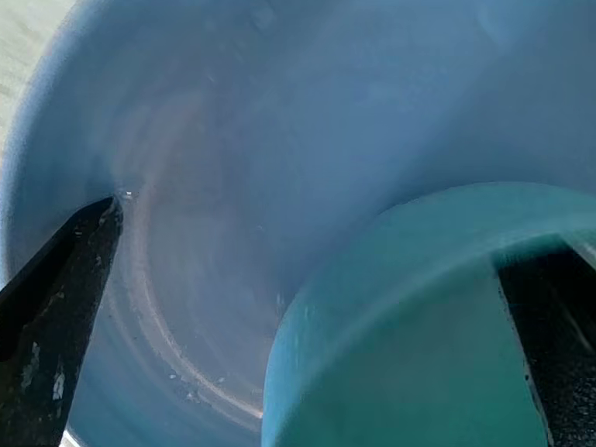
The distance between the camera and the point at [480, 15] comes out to 11.9 cm.
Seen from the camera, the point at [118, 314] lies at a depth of 14.3 cm.
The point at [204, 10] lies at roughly 11.3 cm from the camera.
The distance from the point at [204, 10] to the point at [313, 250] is 6.7 cm.
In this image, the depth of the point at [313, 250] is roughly 14.1 cm.
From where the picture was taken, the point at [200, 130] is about 12.5 cm away.
